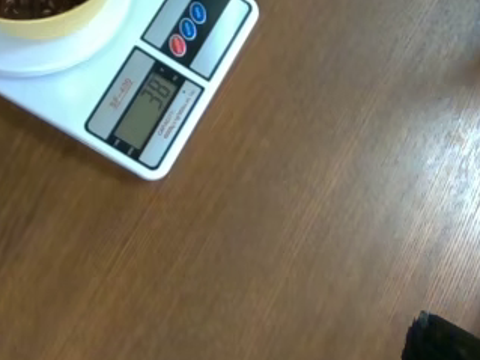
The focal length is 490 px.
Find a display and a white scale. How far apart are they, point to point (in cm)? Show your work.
Display: pixel (152, 100), depth: about 32.9 cm
White scale: pixel (119, 82), depth: about 32.7 cm
Difference in the image plane: about 2.5 cm
Depth difference = 32.9 - 32.7 = 0.2 cm
Straight-line distance = sqrt(difference in the image plane^2 + depth difference^2) = sqrt(2.5^2 + 0.2^2) = 2.5 cm
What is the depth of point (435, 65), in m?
0.371
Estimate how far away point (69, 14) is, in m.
0.275
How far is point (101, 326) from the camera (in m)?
0.314
